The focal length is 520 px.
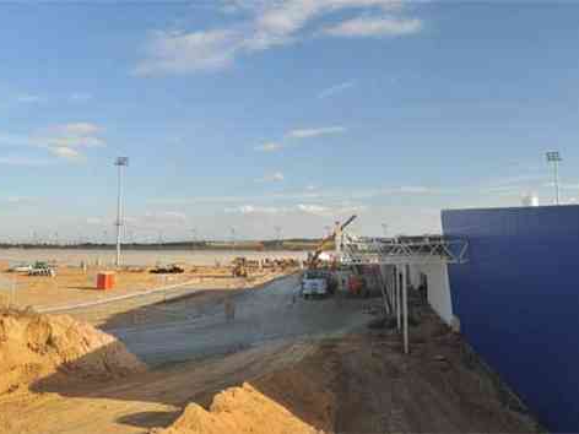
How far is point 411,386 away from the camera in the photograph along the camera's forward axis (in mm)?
22129

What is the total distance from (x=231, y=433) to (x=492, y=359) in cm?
1416

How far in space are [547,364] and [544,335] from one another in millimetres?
1094

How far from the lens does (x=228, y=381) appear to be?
21542 millimetres

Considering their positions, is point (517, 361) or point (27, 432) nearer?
point (27, 432)

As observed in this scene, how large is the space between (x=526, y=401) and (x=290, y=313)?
22.9 meters

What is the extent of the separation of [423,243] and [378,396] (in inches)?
383

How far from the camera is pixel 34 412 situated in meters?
17.8

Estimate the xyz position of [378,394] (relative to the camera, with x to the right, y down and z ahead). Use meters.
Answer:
(3.70, 7.34, 21.41)

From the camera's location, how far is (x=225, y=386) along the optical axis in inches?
818

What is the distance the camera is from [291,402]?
19.8 metres

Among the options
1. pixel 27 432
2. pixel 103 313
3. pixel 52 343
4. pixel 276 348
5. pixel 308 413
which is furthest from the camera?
pixel 103 313

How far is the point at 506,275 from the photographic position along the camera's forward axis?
22.4 metres

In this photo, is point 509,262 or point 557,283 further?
point 509,262

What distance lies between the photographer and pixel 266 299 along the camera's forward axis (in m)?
50.8

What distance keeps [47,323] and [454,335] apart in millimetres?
20878

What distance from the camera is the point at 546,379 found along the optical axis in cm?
1916

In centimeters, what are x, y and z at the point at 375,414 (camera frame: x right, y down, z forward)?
(332, 757, 1976)

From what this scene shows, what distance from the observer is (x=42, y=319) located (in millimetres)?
23676

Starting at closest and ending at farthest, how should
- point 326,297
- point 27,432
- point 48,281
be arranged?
point 27,432 → point 326,297 → point 48,281

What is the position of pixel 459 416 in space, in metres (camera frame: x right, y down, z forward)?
(6.68, 7.84, 20.11)

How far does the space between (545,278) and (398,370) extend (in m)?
8.15
